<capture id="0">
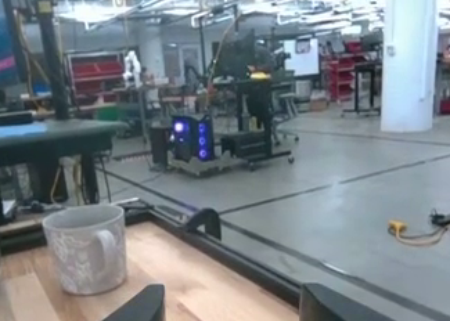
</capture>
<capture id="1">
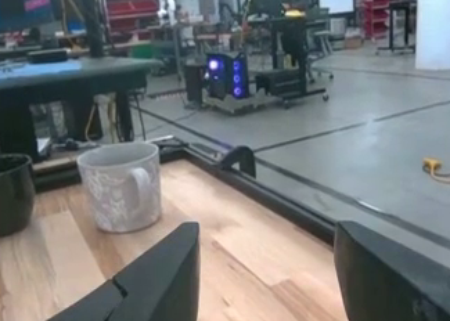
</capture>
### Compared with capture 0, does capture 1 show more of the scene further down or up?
Down

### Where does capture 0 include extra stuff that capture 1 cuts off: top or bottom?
Top

